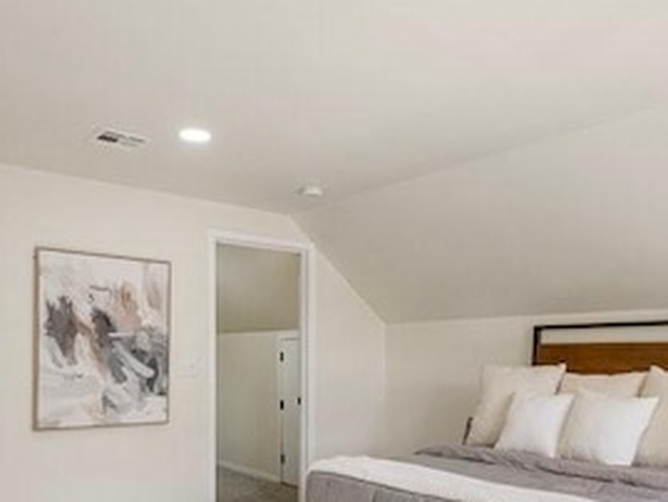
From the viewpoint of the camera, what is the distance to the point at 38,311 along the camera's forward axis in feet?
12.2

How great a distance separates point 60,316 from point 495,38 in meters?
2.75

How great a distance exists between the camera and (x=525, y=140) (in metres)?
3.24

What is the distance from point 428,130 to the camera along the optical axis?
3.14 meters

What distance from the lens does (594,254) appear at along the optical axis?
3677mm

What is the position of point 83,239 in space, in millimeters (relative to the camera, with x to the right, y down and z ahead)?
(-1434, -39, 3926)

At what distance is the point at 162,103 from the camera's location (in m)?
2.86

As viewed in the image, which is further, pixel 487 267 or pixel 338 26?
pixel 487 267

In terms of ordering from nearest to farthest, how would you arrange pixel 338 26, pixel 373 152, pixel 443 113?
pixel 338 26 → pixel 443 113 → pixel 373 152

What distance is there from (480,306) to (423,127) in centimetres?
188

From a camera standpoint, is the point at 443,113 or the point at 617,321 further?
the point at 617,321

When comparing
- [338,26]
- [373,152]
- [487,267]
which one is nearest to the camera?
[338,26]

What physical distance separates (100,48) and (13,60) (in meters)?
0.36

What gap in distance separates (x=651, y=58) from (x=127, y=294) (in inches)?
117

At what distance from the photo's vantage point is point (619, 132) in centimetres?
299

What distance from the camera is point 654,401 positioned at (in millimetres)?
3169

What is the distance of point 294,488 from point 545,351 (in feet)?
9.38

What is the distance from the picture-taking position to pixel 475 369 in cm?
469

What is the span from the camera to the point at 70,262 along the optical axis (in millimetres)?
3842

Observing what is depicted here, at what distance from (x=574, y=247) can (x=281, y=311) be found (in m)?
3.11

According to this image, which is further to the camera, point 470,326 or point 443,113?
point 470,326

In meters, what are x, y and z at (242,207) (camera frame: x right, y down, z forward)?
(-0.61, -0.26, 4.62)

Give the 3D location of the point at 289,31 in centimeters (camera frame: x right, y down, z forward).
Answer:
(-14, -68, 226)
